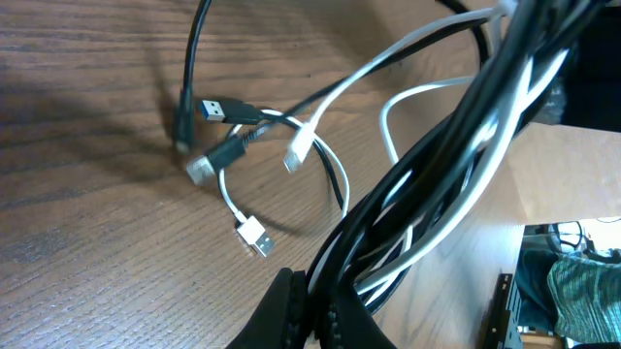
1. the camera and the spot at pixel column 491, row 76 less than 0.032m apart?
nope
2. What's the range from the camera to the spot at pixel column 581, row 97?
0.144m
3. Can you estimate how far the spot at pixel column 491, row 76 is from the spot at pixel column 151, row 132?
0.166m
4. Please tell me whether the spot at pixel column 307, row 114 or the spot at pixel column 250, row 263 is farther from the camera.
the spot at pixel column 307, row 114
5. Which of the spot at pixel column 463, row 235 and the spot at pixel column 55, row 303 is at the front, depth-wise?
the spot at pixel column 55, row 303
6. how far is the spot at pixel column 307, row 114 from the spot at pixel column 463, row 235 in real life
0.366m
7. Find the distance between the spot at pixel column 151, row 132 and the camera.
0.174m
